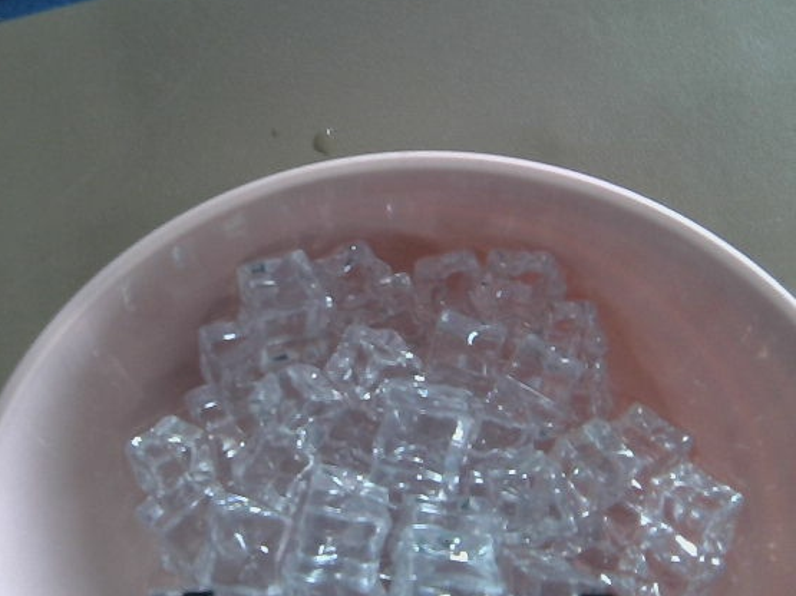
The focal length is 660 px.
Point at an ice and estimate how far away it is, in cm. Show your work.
Pixel: (370, 357)
Edge pixels: (356, 399), (395, 332)
Size in the image = √((395 - 356)² + (399 - 332)²) = 78 px
Physical size ≈ 2.2 cm
Distance = focal length · physical size / size in the image = 660 · 2.2 / 78 = 18.6 cm
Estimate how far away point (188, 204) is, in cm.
23.5
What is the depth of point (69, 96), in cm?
23.7
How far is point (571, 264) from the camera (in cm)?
17.2
